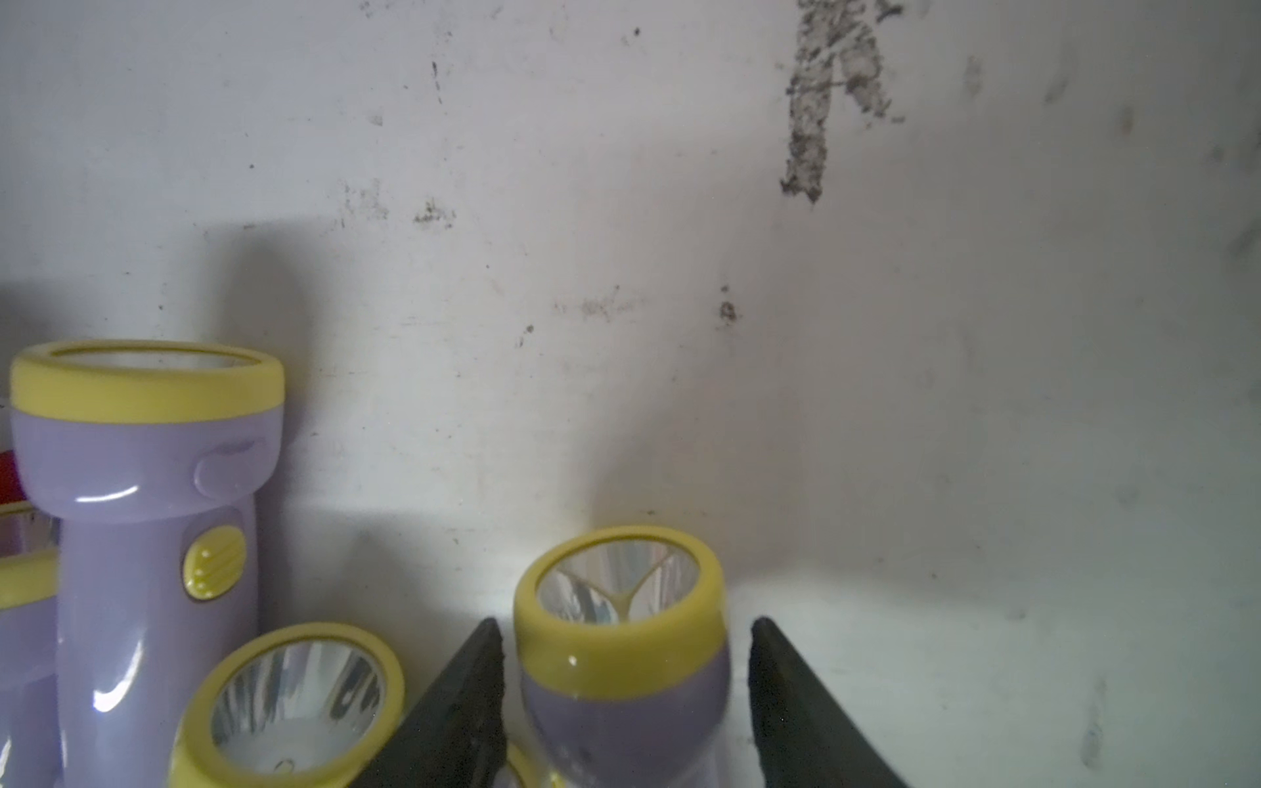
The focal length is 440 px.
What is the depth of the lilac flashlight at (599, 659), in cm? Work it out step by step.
Actual size: about 4.1 cm
Opposite edges: (518, 665), (729, 650)
Apparent size = sqrt((729 - 518)^2 + (665 - 650)^2) = 212 px
Depth = focal length * actual size / apparent size = 440 * 4.1 / 212 = 8.5 cm
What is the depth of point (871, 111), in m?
0.106
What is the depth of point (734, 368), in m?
0.114
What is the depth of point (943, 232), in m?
0.106
